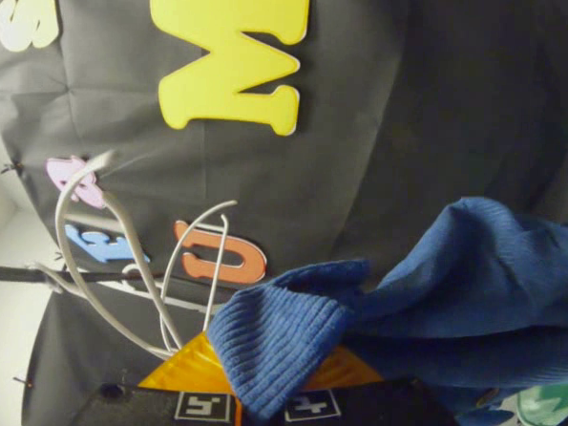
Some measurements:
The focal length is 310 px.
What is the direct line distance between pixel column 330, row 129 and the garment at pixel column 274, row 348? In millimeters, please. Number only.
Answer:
518
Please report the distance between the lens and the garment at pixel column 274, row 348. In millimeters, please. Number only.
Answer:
94
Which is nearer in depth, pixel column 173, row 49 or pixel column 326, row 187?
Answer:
pixel column 173, row 49
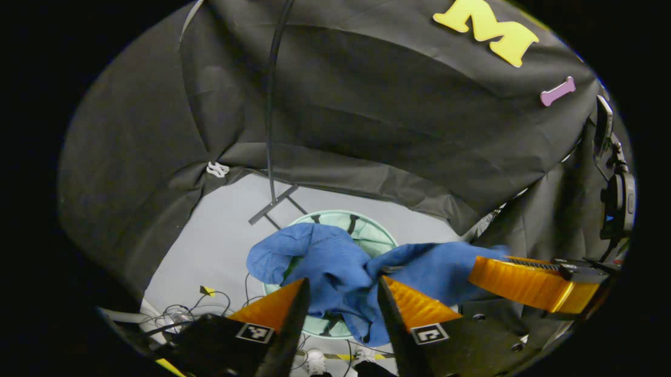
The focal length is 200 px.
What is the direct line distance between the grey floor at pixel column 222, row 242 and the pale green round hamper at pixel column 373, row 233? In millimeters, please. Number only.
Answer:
713
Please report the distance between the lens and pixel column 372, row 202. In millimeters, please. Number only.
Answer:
992
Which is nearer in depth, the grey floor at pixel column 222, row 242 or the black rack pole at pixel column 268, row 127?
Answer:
black rack pole
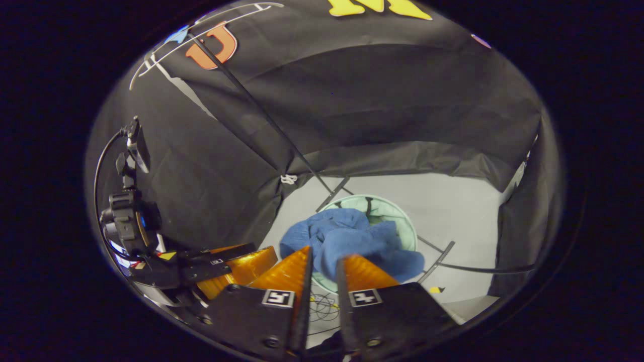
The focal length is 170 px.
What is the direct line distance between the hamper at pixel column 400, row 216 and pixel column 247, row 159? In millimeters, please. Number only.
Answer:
896
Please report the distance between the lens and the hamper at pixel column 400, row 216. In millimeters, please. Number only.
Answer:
407
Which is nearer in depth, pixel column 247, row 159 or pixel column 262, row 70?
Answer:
pixel column 262, row 70
